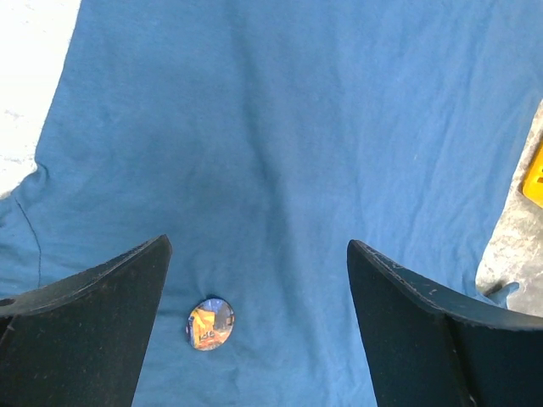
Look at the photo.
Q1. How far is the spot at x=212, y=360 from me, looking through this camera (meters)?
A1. Roughly 0.290 m.

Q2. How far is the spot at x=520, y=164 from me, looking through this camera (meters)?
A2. Roughly 0.421 m.

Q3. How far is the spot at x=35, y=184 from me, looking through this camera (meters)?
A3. Roughly 0.212 m.

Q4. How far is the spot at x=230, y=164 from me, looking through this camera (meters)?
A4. Roughly 0.260 m.

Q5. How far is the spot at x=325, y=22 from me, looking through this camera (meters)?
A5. Roughly 0.265 m.

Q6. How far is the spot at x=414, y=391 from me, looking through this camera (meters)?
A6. Roughly 0.080 m.

